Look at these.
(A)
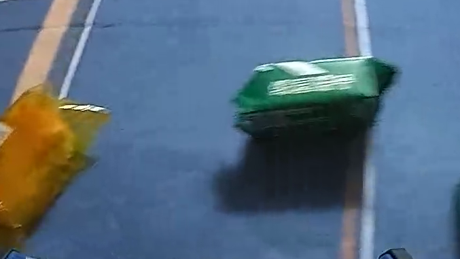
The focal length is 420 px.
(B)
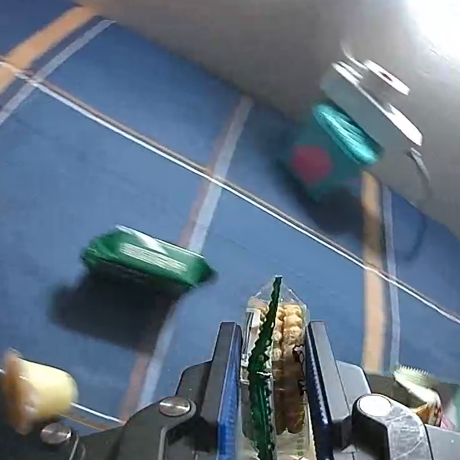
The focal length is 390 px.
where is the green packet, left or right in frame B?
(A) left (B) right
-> (A)
